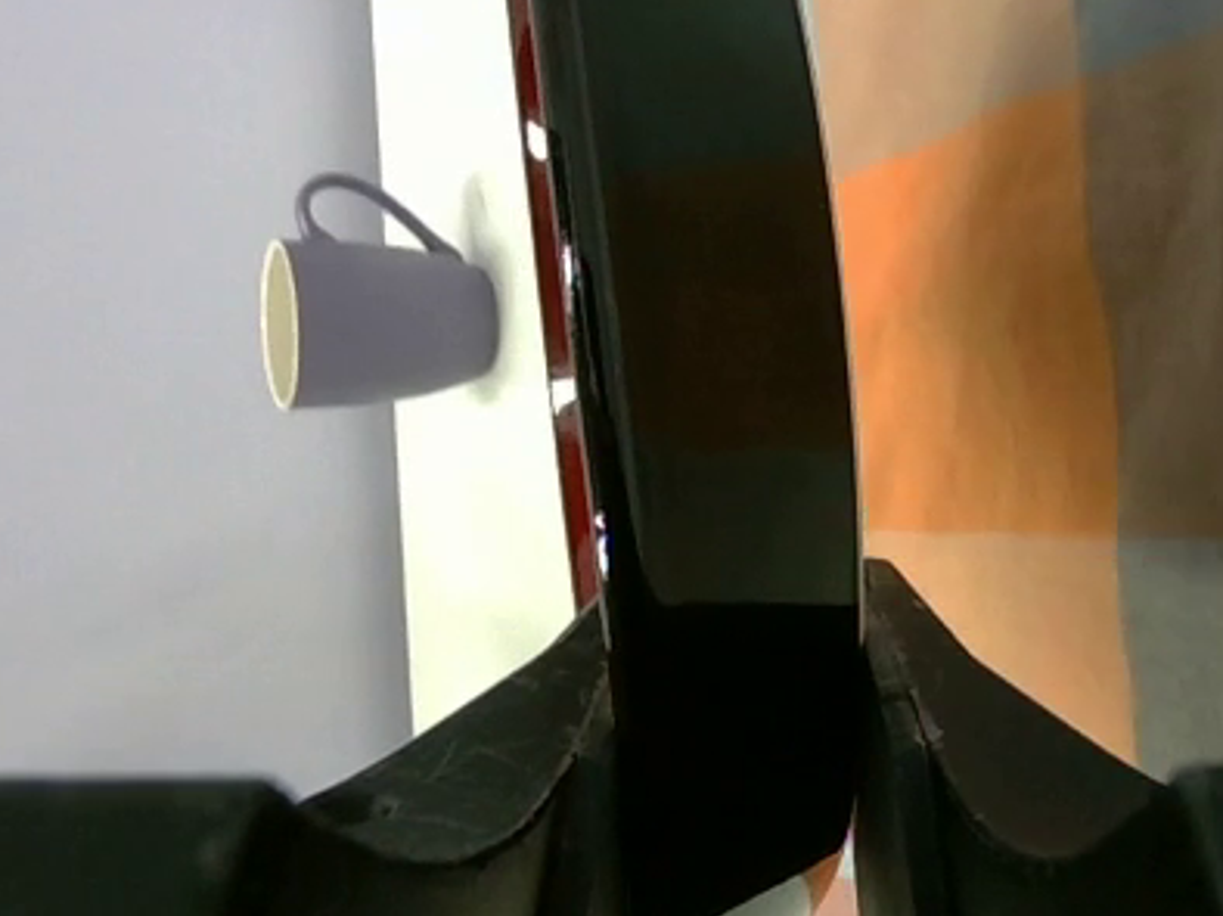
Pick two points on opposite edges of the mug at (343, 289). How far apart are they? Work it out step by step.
Actual size ≈ 11.5 cm
Edges: (262, 295), (491, 280)
Apparent size = √((491 − 262)² + (295 − 280)²) = 229 px
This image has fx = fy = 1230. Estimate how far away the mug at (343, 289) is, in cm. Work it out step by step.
Depth = focal length × actual size / apparent size = 1230 × 11.5 / 229 = 61.8 cm
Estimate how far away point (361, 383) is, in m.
0.591
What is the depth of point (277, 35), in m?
0.817
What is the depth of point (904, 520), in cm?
34.1
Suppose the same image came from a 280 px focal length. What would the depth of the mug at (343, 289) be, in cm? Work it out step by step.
Depth = focal length × actual size / apparent size = 280 × 11.5 / 229 = 14.1 cm
